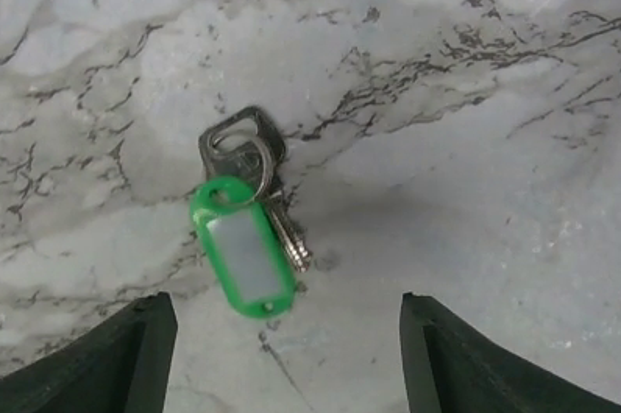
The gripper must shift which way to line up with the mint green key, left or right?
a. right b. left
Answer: b
